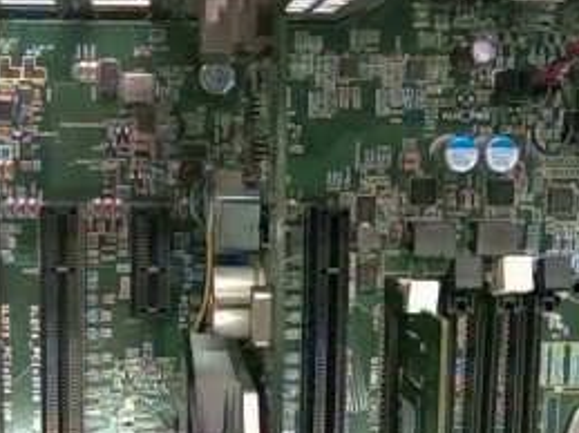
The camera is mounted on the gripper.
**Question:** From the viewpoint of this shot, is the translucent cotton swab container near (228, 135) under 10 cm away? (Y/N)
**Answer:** There isn't a translucent cotton swab container in this view.

